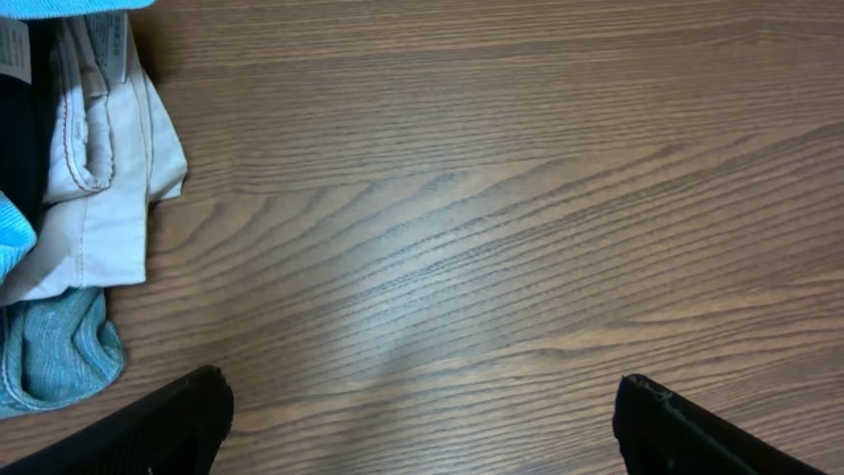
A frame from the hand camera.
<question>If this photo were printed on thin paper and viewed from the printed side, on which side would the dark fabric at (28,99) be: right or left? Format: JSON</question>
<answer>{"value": "left"}</answer>
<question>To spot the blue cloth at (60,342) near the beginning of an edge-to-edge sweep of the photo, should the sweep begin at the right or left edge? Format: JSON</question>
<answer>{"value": "left"}</answer>
